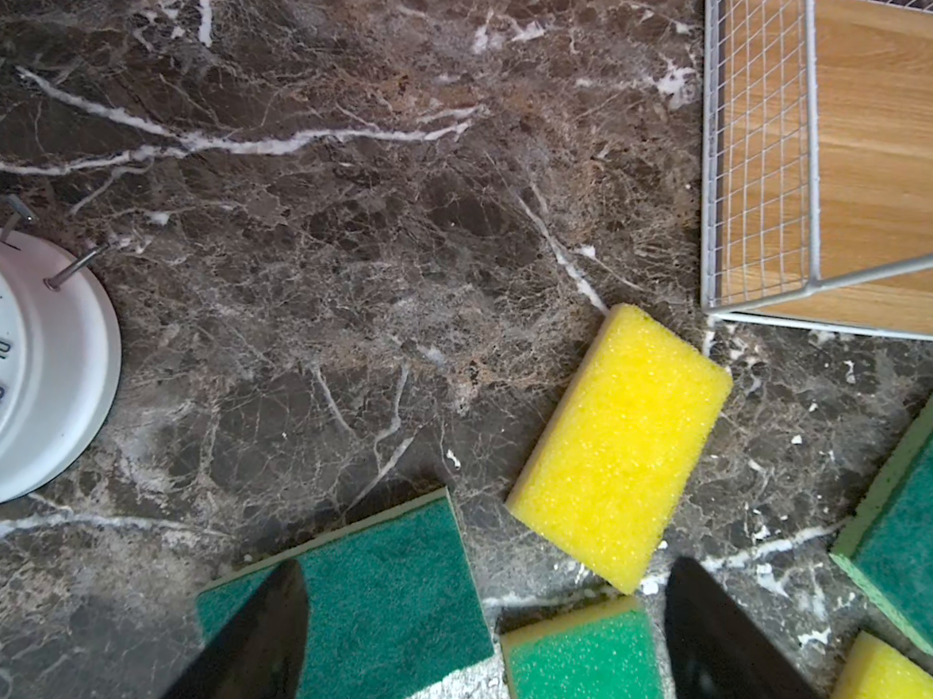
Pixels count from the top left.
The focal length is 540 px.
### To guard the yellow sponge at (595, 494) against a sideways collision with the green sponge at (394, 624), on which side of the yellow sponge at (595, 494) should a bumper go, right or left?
left

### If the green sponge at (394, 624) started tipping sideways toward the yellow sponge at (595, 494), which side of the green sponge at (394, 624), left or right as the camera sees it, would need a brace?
right

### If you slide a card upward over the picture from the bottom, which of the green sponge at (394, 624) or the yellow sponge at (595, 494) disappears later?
the yellow sponge

